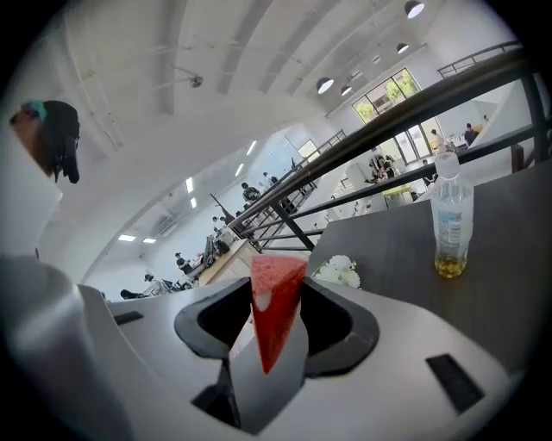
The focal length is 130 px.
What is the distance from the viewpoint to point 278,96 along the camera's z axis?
3.675m

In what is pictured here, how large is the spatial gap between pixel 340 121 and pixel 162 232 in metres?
10.674

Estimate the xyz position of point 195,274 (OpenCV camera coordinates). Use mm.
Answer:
(-1376, 966, 1909)

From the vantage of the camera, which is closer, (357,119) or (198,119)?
(198,119)

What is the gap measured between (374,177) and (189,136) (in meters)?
8.213

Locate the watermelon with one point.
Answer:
(276,301)

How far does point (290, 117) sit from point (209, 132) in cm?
307.4

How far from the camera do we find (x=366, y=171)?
6307 mm

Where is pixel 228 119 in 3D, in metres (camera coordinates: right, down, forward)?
(-1.159, -2.400, 2.645)

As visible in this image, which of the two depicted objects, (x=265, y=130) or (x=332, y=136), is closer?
(x=265, y=130)

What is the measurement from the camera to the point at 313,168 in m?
0.537

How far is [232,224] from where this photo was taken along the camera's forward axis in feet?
6.400

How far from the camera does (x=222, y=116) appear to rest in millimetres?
2545

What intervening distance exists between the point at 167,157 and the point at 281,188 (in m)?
2.458

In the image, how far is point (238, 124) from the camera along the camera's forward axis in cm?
280.0

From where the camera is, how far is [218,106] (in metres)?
2.466

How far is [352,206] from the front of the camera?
4.546 metres

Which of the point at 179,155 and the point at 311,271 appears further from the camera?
the point at 179,155
